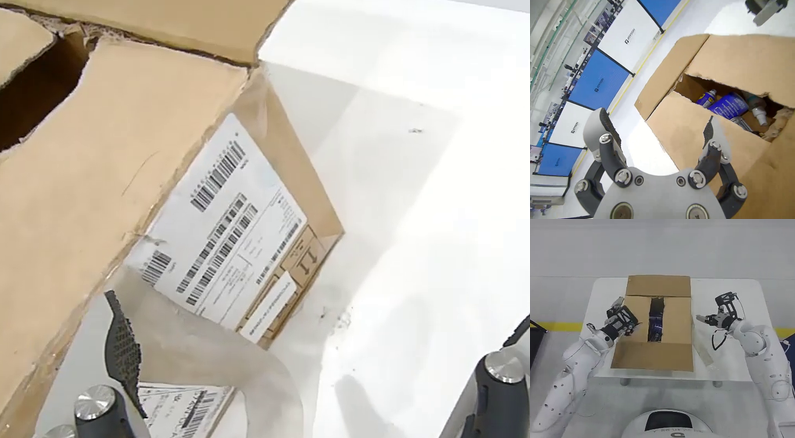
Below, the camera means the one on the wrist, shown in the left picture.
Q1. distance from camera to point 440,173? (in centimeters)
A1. 28.6 cm

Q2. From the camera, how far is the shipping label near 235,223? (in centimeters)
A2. 20.2 cm

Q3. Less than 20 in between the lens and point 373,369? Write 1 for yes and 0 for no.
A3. 1

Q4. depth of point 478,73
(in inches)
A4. 12.2 in

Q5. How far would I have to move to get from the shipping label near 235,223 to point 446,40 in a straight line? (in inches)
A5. 11.0 in

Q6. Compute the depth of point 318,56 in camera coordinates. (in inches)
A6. 15.5 in

